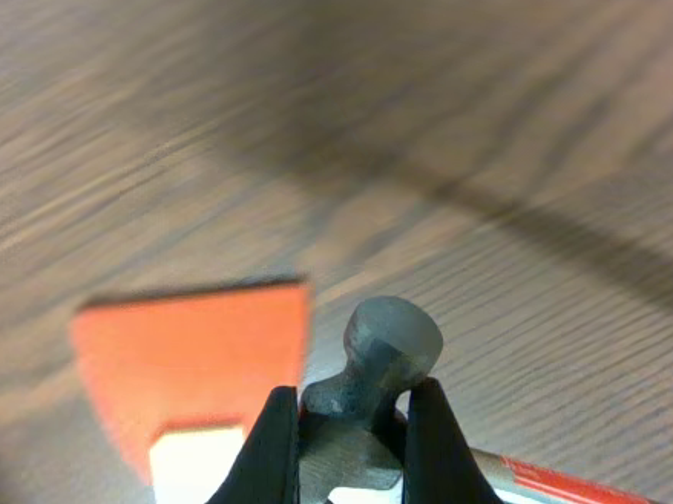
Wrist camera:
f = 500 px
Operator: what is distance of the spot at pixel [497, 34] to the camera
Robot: 8.1 inches.
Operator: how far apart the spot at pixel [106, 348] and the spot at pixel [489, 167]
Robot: 7.0 inches.
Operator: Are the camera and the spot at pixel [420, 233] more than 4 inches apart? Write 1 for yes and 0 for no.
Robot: 1
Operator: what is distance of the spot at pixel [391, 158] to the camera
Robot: 8.1 inches.
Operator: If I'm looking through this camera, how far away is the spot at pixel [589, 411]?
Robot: 8.2 inches.
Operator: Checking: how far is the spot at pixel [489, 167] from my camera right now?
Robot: 8.1 inches.
